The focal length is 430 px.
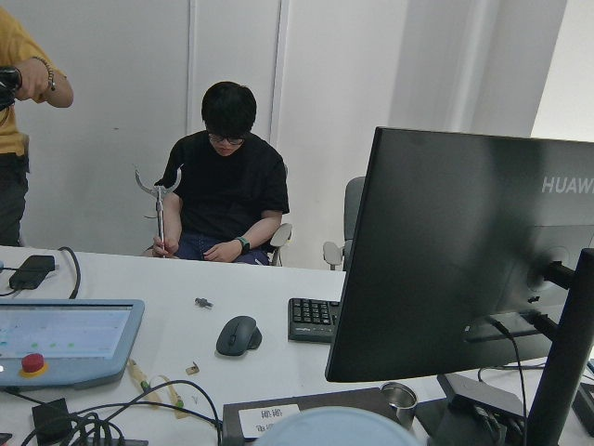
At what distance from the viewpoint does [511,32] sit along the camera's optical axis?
1.688 metres

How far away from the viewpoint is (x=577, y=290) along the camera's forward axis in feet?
1.584

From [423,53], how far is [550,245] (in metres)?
1.833

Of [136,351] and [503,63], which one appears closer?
[136,351]

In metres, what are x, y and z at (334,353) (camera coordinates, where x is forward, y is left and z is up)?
(0.510, -0.043, -0.157)

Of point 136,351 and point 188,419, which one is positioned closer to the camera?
point 188,419

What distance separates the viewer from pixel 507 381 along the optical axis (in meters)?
0.766

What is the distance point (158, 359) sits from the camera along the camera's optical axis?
735 millimetres

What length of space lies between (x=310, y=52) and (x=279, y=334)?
5.363 feet

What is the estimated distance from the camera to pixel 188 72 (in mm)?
2091

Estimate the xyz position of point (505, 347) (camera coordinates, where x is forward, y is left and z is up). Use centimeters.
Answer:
(58.6, -28.3, -17.3)

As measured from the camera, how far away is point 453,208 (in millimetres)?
459

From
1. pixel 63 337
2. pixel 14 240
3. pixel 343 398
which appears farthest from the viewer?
pixel 14 240

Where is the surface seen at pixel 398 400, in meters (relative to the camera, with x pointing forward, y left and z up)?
(0.633, -0.148, -0.263)

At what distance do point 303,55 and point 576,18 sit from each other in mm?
1130

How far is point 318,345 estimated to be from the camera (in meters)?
0.819

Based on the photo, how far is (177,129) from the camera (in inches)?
86.10

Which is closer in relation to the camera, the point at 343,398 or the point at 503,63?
the point at 343,398

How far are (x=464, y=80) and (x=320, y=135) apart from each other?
28.97 inches

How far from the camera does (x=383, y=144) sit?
0.409m

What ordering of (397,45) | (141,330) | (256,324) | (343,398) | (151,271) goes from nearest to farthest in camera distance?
(343,398), (141,330), (256,324), (151,271), (397,45)

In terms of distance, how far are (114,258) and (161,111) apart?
1.289 meters

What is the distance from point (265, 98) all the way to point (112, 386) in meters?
1.733
